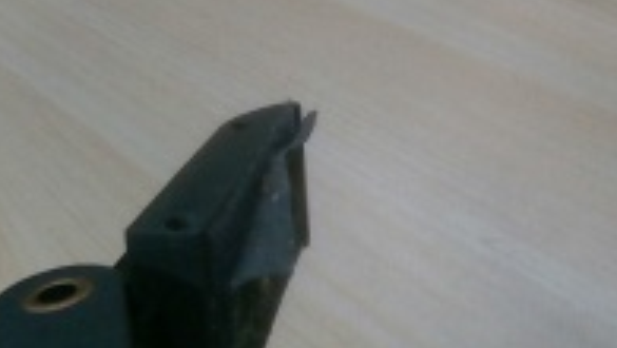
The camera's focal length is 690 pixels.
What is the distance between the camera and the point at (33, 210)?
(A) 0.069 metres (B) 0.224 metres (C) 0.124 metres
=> (B) 0.224 metres
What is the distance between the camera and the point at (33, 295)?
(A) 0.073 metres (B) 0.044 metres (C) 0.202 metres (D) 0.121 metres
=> (A) 0.073 metres
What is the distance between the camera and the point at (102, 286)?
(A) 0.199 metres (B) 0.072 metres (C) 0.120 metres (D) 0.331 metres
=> (B) 0.072 metres
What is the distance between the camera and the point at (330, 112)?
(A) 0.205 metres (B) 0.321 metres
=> (A) 0.205 metres
